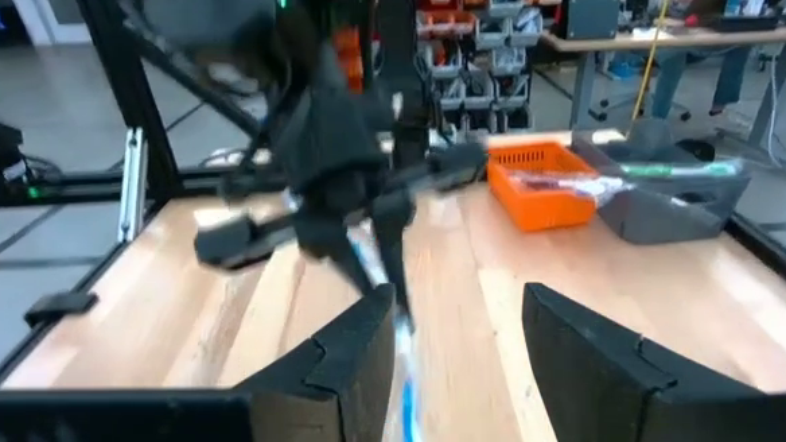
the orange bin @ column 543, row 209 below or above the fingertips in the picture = Above.
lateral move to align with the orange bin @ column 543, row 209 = Right by 5.4 inches.
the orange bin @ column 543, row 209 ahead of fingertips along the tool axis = 15.0 inches.
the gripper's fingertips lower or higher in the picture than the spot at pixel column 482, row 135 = Lower.
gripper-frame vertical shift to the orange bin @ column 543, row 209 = Down by 4.1 inches.
